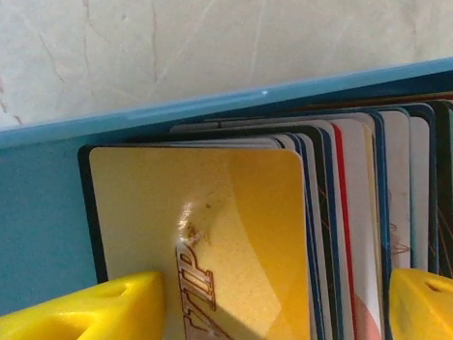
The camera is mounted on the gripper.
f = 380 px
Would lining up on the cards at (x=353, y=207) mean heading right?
Yep.
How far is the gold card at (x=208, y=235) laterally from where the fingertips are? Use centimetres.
Left: 1.5 cm.
